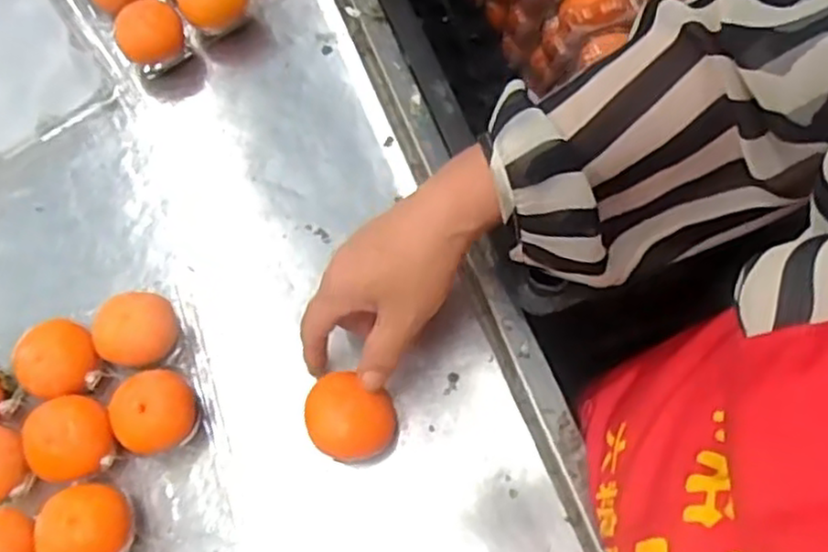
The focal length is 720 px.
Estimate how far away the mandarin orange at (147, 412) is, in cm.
44.6
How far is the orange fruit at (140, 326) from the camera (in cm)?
46.9
